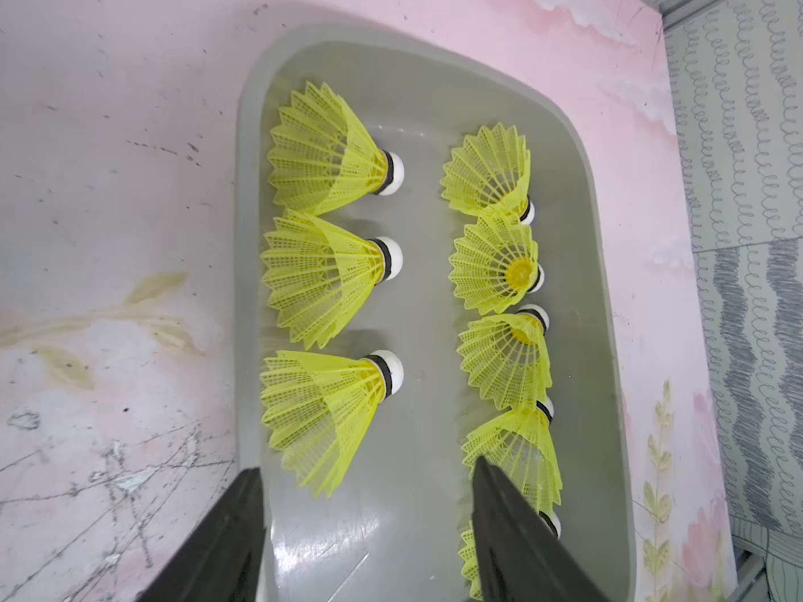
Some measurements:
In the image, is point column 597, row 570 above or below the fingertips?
Below.
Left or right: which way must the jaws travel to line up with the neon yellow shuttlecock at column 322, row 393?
Left.
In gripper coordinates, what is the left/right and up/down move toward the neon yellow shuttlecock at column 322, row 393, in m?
Left 0.020 meters; down 0.030 meters.
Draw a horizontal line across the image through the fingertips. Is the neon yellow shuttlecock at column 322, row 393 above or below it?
Above.
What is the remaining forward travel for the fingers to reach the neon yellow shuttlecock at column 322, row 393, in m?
0.064 meters.
